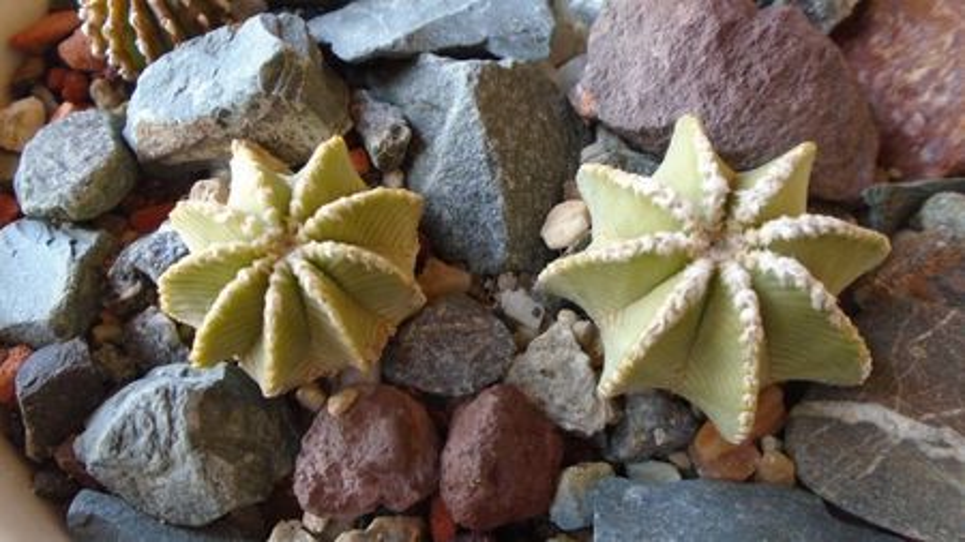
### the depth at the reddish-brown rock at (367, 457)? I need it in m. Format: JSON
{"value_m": 0.20}

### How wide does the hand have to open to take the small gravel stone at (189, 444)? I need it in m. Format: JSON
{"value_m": 0.03}

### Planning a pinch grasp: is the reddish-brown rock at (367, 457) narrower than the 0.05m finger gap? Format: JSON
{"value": true}

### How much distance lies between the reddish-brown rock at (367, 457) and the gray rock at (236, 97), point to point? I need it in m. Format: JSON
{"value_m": 0.05}

